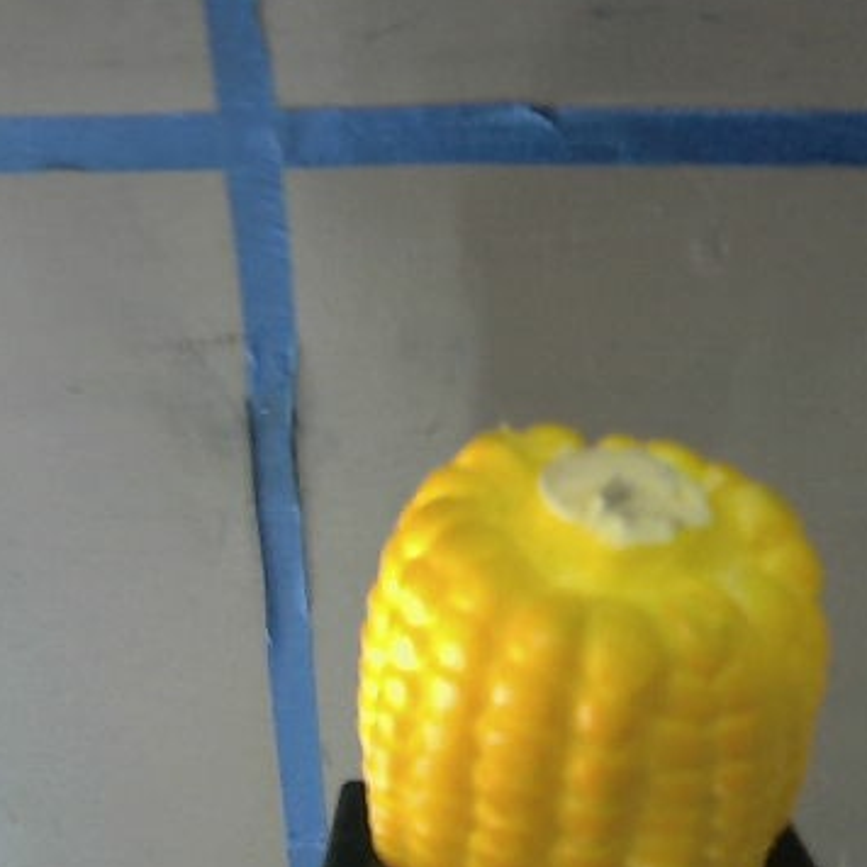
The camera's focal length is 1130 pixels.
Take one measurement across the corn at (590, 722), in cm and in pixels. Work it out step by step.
True size ≈ 4.8 cm
Endpoints: (359, 722), (812, 722)
Size in the image = 812 − 359 = 453 px
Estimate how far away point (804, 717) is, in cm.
11.7
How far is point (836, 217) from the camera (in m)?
0.188
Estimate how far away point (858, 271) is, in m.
0.193
